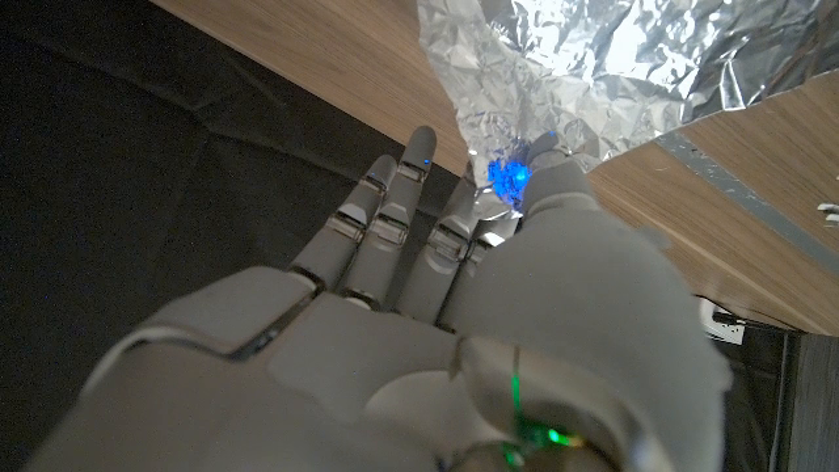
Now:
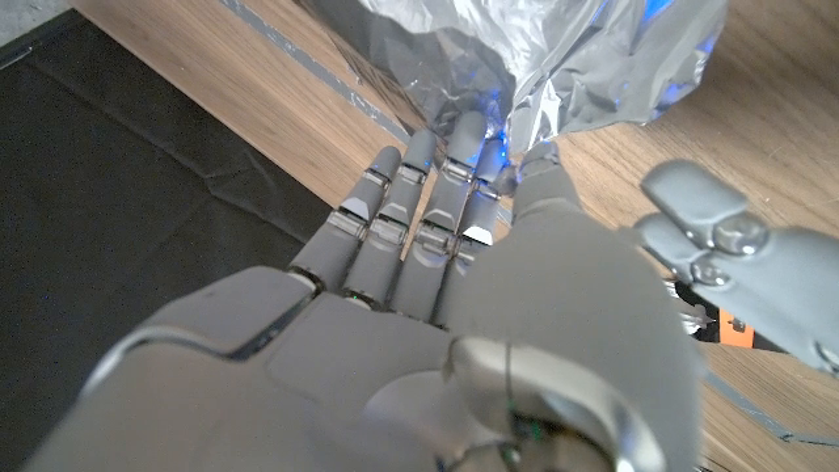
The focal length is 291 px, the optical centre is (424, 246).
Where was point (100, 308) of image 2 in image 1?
[149, 292]
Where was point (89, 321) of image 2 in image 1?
[146, 307]
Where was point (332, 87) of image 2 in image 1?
out of view
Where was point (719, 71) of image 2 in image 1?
out of view
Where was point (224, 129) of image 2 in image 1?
[190, 30]
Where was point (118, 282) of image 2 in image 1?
[154, 261]
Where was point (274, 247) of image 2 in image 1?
[308, 185]
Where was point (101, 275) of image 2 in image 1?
[132, 257]
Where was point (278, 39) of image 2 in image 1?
out of view
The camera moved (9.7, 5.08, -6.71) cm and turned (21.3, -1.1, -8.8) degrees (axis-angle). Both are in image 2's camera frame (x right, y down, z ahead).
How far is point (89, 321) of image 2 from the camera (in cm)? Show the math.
Same point in image 1: (146, 307)
Lens distortion: small
Corrected for the turn = (146, 307) rotated by (-21.3, 1.1, 8.8) degrees = (106, 381)
Shift in y = 381 - 321 = 60 px
Pixels from centre = 381 - 246 = 135 px
Depth = (focal length * move down - pixels from centre * move ahead) / shift = (291 * 5.08 - 135 * (-6.71)) / 60 = (1478.28 - (-905.85)) / 60 = 2384.13 / 60 = 39.7 cm
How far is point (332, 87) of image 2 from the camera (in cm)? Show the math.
Same point in image 1: out of view, so can't triangulate
Depth: about 31.2 cm
